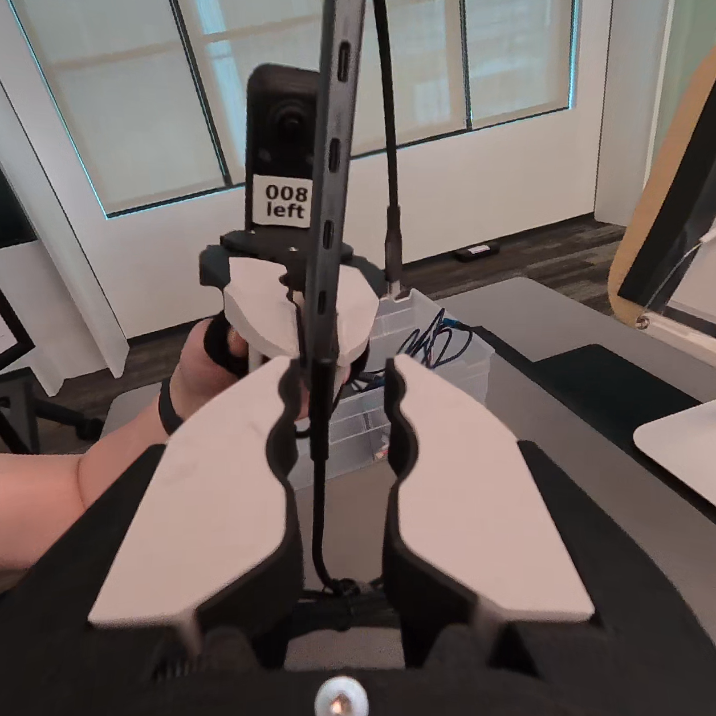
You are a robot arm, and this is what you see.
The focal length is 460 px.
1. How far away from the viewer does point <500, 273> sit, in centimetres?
Around 290.3 cm
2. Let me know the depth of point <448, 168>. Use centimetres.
Around 304.5 cm
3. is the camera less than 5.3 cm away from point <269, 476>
Nope
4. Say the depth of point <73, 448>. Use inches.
Around 76.2 in
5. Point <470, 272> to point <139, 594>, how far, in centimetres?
Around 307.6 cm
